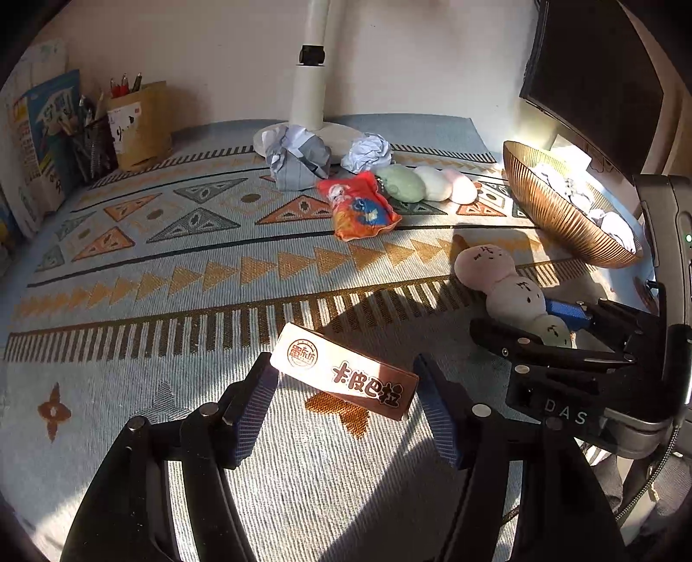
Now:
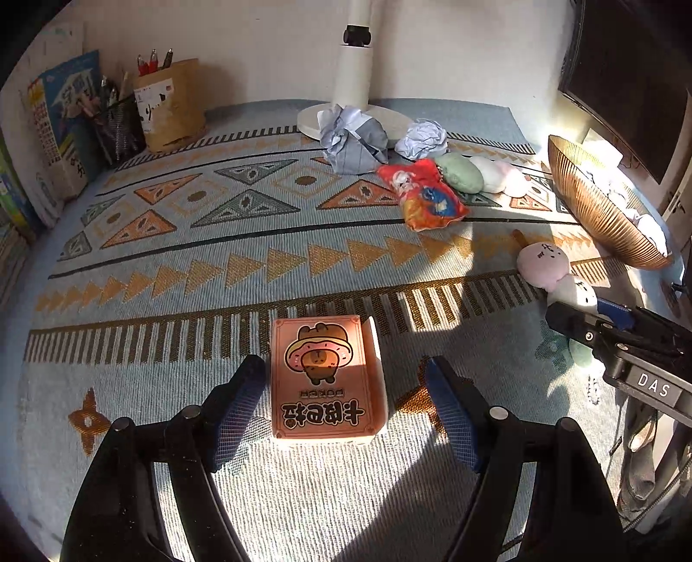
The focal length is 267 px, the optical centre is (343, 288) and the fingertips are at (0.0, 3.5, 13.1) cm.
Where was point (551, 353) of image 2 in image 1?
[489, 358]
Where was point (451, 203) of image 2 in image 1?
[383, 212]
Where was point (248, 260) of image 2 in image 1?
[189, 271]
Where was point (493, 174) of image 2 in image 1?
[437, 182]
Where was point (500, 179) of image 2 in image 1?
[444, 186]
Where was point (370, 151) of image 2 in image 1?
[309, 167]
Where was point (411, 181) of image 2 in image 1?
[344, 194]
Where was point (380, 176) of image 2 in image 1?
[319, 190]
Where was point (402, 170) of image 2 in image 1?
[338, 184]
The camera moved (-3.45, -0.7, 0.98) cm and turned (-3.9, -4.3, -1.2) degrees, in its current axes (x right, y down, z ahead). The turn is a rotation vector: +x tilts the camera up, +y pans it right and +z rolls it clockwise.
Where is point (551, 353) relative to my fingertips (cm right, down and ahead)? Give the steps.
Match in image 1: (489, 358)
Lens distortion: too large to triangulate
Depth ≈ 13.3 cm
Right of the camera ≈ 13.9 cm
Down from the camera ≈ 4.3 cm
Offset = (right, down, depth) − fingertips = (13.9, 4.3, 13.3) − (0.0, 3.5, 13.1) = (13.9, 0.8, 0.2) cm
Would the fingertips close on that exact spot? no
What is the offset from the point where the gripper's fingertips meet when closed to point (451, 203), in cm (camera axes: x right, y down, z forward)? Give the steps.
Match in image 1: (383, 212)
Lens distortion: too large to triangulate
Depth ≈ 17.9 cm
Right of the camera ≈ 8.1 cm
Down from the camera ≈ -6.3 cm
Offset = (right, down, depth) − fingertips = (8.1, -6.3, 17.9) − (0.0, 3.5, 13.1) = (8.1, -9.8, 4.8) cm
Would the fingertips close on that exact spot? no
